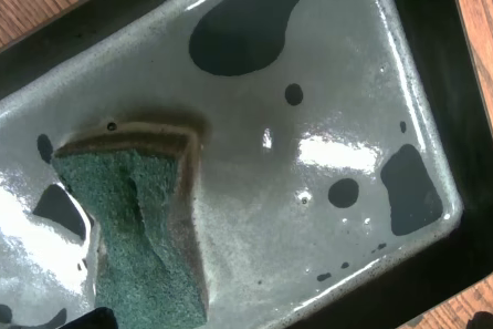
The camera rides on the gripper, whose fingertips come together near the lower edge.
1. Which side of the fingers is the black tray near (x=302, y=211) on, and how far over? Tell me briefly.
Around 0.2 inches to the right.
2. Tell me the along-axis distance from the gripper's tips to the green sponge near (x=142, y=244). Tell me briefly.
About 2.1 inches, forward only.
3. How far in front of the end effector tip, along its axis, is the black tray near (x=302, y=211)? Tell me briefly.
I'd say 3.8 inches.
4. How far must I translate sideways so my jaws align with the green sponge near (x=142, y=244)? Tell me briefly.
For the green sponge near (x=142, y=244): 2.4 inches to the left.
